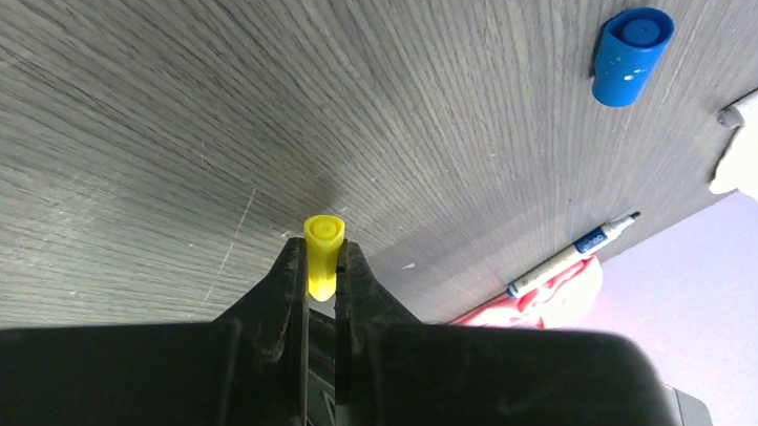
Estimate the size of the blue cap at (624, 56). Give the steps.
Real size ≈ 3.2 cm
Edges: (599, 102), (651, 7)
Size in pixels = √((651 - 599)² + (102 - 7)²) = 108 px
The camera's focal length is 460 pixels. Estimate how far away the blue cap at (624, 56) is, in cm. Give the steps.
Depth = focal length · real size / size in pixels = 460 · 3.2 / 108 = 13.6 cm
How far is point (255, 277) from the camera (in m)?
0.178
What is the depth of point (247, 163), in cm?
11.6
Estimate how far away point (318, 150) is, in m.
0.124
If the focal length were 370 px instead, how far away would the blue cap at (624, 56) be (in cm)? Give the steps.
Depth = focal length · real size / size in pixels = 370 · 3.2 / 108 = 11.0 cm
